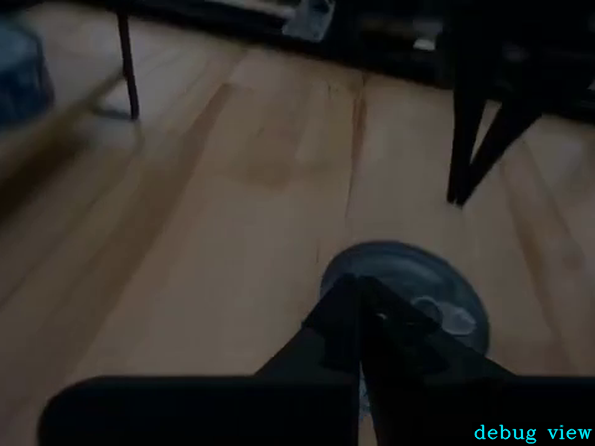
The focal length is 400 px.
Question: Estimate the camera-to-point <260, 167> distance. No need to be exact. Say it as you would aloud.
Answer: Thirty-one centimetres

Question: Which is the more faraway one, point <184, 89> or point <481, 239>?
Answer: Point <184, 89>

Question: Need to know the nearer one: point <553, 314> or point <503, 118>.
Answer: Point <503, 118>

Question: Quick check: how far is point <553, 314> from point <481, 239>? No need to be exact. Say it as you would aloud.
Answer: Seven centimetres

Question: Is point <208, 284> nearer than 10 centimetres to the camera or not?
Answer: No

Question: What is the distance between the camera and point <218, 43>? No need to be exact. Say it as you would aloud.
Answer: Forty-eight centimetres

